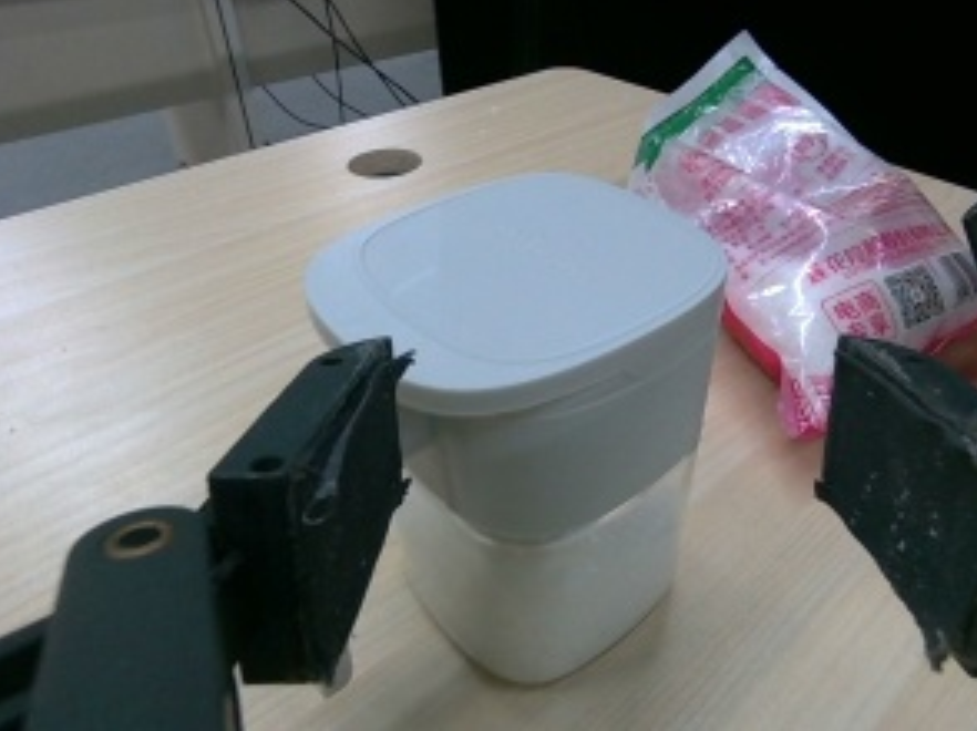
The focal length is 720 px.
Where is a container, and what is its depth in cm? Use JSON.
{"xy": [526, 417], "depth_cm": 13.7}
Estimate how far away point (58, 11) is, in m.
1.308
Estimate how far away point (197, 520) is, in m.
0.067
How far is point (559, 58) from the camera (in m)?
1.365
